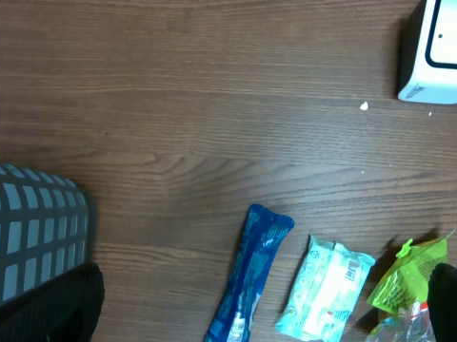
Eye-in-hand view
Looking through the camera, the teal packet at <334, 269> is about 373 millimeters away.
Along where the gripper points, the separation between its tips and the long blue packet at <269, 226> is 239 millimeters.
To be in line with the long blue packet at <269, 226>, the fingertips should slide 10 millimeters to the right.
